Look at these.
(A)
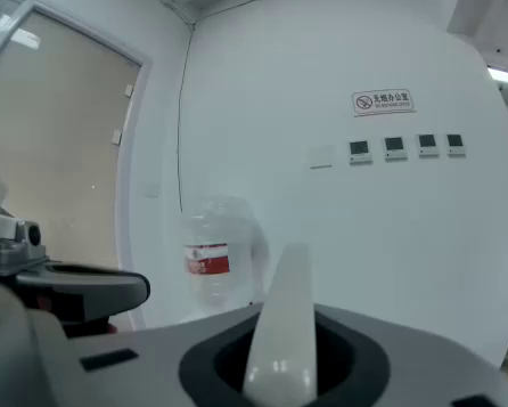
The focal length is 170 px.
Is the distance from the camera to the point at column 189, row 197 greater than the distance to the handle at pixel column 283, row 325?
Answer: Yes
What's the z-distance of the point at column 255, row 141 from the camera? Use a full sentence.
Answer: Along the camera's viewing axis, the point at column 255, row 141 is 0.818 m out.
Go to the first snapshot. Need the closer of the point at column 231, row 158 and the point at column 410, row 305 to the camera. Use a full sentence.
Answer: Between the point at column 231, row 158 and the point at column 410, row 305, the one that comes first in depth is the point at column 410, row 305.
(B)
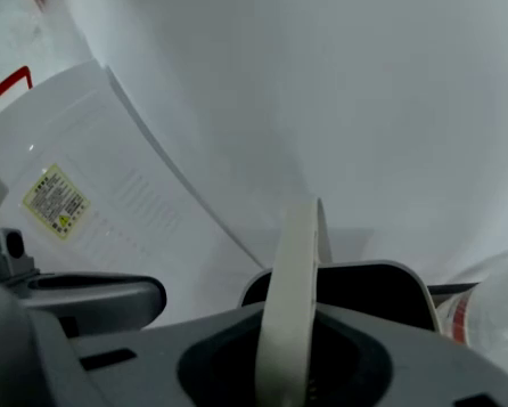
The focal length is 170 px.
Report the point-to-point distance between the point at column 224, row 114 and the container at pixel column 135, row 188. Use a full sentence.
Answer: The distance of the point at column 224, row 114 from the container at pixel column 135, row 188 is about 0.165 m.
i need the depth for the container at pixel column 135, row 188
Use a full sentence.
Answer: From the lens, the container at pixel column 135, row 188 is about 0.238 m away.
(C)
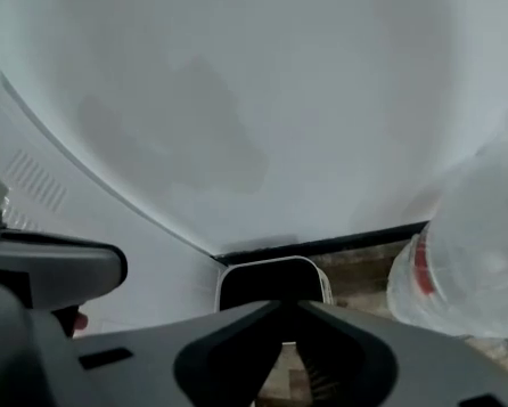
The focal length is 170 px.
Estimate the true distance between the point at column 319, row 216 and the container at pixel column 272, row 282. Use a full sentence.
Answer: Taking depth into account, the point at column 319, row 216 and the container at pixel column 272, row 282 are 0.184 m apart.
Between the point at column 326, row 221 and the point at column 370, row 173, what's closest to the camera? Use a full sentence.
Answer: When the point at column 326, row 221 and the point at column 370, row 173 are compared by distance to the camera, the closer is the point at column 370, row 173.
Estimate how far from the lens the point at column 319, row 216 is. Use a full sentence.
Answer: The distance from the camera to the point at column 319, row 216 is 0.349 m.
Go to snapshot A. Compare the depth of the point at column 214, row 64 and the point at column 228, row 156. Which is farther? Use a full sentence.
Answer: Looking at the point at column 214, row 64 and the point at column 228, row 156, the one further back is the point at column 214, row 64.
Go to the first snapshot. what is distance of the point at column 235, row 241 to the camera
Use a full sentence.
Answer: The estimated depth of the point at column 235, row 241 from the camera is 0.609 m.
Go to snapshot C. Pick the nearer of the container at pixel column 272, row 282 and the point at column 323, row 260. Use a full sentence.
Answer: Weighing the container at pixel column 272, row 282 against the point at column 323, row 260 for camera distance, the nearer is the container at pixel column 272, row 282.
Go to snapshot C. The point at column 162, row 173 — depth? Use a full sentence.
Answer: Measured from the camera, the point at column 162, row 173 is 0.292 m away.
